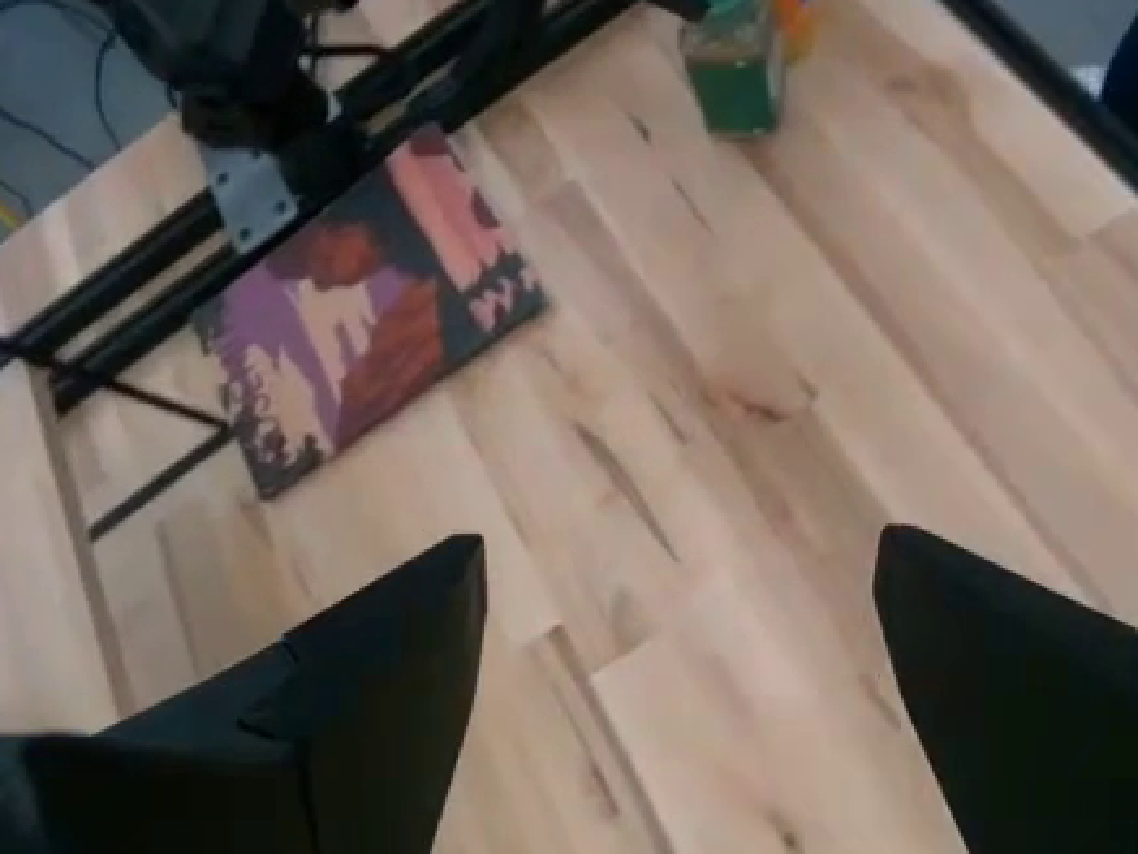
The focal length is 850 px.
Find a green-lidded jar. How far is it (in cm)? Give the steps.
Position in the image: (727, 45)
Opposite edges: (682, 55), (777, 26)
Size in pixels = sqrt((777 - 682)^2 + (55 - 26)^2) = 99 px
Real size ≈ 4.9 cm
Distance from the camera = focal length * real size / size in pixels = 850 * 4.9 / 99 = 42.1 cm
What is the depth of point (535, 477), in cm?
47.2
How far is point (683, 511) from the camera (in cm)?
44.1
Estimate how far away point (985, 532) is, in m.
0.394
